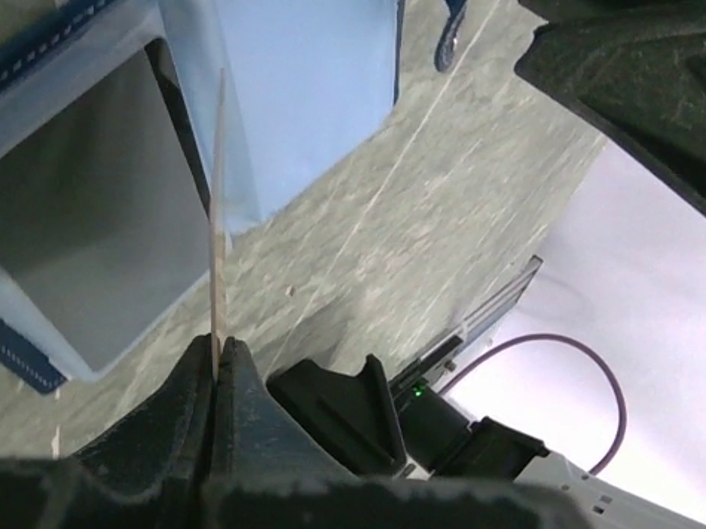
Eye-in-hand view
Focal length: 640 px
The nearer to the camera, of the spot at pixel (x=489, y=281) and the spot at pixel (x=156, y=37), is the spot at pixel (x=156, y=37).
The spot at pixel (x=458, y=459) sits 23in from the camera.
The spot at pixel (x=314, y=217) has a depth from the camera of 10in.
